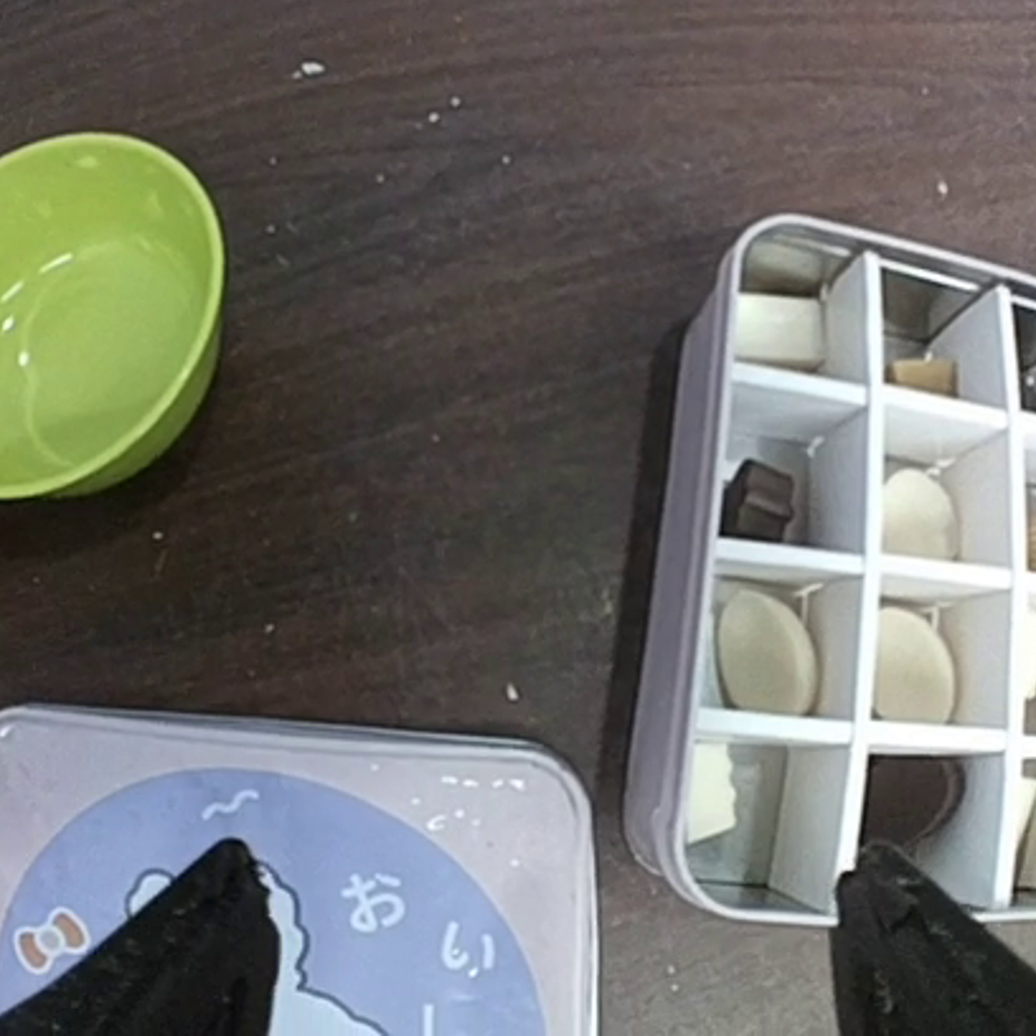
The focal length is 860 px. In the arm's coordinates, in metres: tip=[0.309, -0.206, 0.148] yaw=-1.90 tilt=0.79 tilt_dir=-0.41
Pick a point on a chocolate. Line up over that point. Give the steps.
Chocolate: pixel (757, 514)
Spot straight below the gripper: (513, 823)
Offset right in the image: about 0.064 m
Offset up in the image: about 0.082 m
Image right, in the arm's axes = (cos(yaw), sin(yaw)) = (cos(-1.90), sin(-1.90)) = (-0.323, -0.946)
Image up, in the arm's axes = (-sin(yaw), cos(yaw)) = (0.946, -0.323)
Move = offset right * image right + offset up * image up = 0.064 * (-0.323, -0.946) + 0.082 * (0.946, -0.323) = (0.057, -0.087) m
Target = tip + move = (0.309, -0.206) + (0.057, -0.087) = (0.366, -0.293) m
Length of the move = sqrt(0.057^2 + (-0.087)^2) = 0.104 m
Lined up before the move (within 0.02 m)? 0.104 >= 0.02, so no
